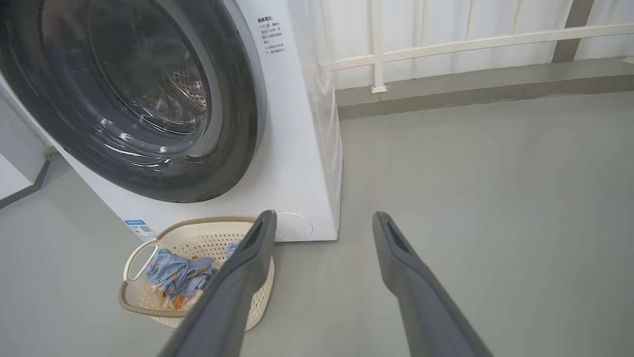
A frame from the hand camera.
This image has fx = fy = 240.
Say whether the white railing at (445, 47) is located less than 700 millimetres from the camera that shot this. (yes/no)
No
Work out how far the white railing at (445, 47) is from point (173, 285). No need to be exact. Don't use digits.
One thousand two hundred seventy-three millimetres
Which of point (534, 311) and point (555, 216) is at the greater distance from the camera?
Point (555, 216)
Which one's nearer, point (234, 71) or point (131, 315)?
Point (234, 71)
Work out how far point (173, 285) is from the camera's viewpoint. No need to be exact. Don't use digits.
Five hundred four millimetres
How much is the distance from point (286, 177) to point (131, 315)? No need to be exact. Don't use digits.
Five hundred millimetres
